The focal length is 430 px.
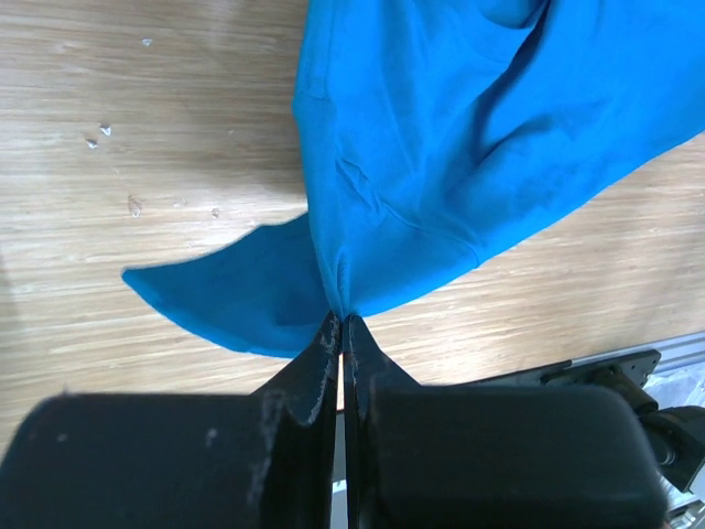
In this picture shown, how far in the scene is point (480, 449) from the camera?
31 mm

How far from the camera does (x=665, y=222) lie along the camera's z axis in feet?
1.470

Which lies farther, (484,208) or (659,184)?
(659,184)

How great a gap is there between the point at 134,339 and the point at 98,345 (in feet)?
0.077

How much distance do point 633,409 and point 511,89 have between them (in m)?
0.409

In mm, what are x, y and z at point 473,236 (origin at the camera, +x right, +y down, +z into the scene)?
(87, -22, 317)

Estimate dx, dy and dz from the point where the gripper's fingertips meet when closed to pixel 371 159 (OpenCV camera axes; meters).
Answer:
(0.015, -0.087, 0.127)

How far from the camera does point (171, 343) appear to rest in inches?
12.58

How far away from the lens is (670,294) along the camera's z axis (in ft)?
1.724

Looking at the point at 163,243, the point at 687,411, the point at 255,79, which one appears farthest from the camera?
the point at 687,411

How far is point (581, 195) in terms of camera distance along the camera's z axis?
0.352 m

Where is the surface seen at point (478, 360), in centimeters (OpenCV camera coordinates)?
(13.3, 10.0, 46.0)

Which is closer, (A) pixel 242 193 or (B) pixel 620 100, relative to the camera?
(A) pixel 242 193

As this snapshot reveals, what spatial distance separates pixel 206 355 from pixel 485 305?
25.7 cm

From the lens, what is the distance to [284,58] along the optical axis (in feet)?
0.815

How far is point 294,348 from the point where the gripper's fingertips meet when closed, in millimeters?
28

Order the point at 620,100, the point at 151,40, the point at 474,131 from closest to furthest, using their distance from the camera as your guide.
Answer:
the point at 151,40 → the point at 474,131 → the point at 620,100

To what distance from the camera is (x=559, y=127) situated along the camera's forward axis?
0.318 metres

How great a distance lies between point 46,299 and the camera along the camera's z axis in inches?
10.68

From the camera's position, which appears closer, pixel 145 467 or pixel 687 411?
pixel 145 467

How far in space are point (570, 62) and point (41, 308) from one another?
387 mm

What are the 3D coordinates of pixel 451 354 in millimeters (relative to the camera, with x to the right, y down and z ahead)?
(99, 89, 438)

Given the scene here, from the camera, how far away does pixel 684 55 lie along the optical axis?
0.320 m

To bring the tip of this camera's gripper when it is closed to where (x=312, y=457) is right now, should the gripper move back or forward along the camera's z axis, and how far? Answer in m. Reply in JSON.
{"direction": "back", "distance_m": 0.099}

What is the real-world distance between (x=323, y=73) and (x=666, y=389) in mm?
713

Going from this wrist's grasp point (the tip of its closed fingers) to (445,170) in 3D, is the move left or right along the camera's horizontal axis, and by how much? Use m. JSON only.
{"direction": "right", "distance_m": 0.069}

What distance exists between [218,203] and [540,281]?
31.5 cm
